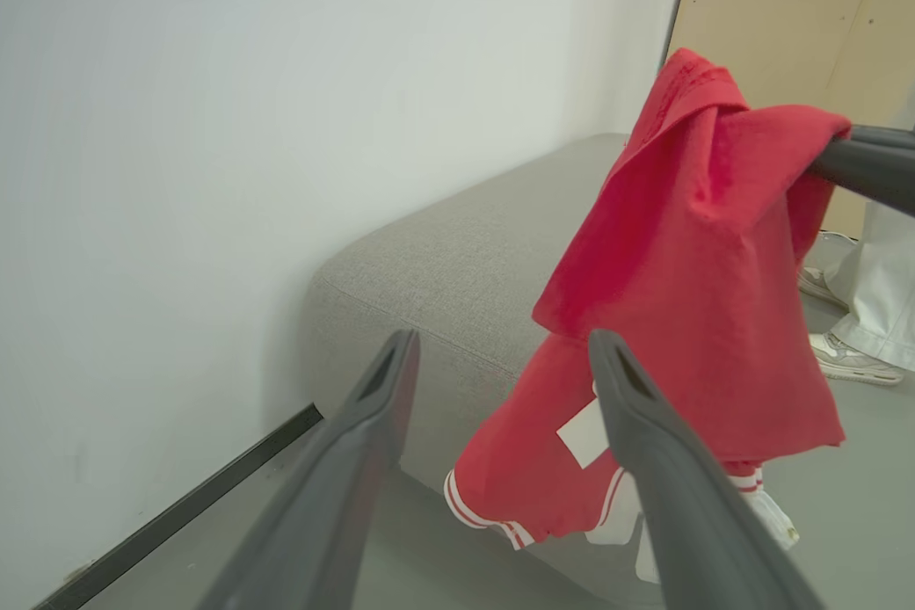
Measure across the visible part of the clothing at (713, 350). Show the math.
Actual size: about 15.7 cm
Endpoints: (555, 269), (836, 413)
Size in the image = sqrt((836 - 555)^2 + (413 - 269)^2) = 316 px
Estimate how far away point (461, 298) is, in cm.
45.6
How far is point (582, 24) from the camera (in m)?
0.925
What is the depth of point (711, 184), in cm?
16.8
